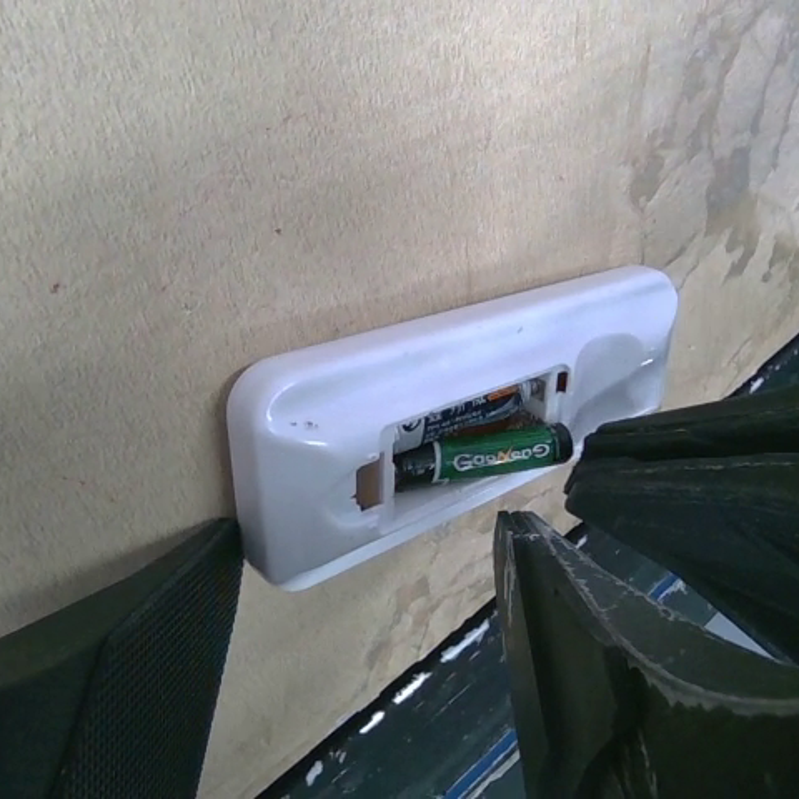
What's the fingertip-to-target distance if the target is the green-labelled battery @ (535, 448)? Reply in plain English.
Around 4.1 centimeters, I'd say.
